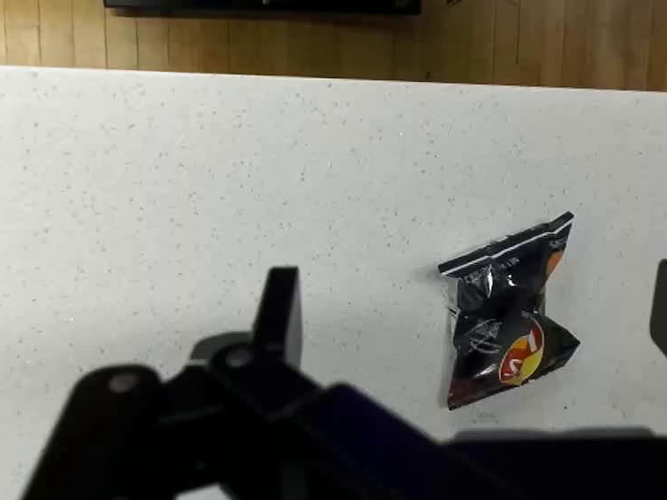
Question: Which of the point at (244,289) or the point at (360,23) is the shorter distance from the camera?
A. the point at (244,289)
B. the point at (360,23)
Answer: A

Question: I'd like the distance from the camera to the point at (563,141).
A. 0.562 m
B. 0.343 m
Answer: A

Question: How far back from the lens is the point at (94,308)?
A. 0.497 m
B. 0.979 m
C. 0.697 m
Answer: A

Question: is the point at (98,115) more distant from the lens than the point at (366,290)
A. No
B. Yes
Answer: A

